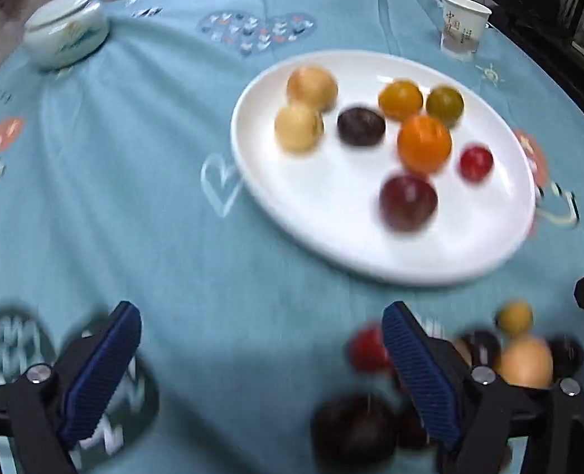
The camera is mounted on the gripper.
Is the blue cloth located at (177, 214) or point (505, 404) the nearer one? point (505, 404)
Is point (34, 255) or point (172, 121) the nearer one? point (34, 255)
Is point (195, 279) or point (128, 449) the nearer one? point (128, 449)
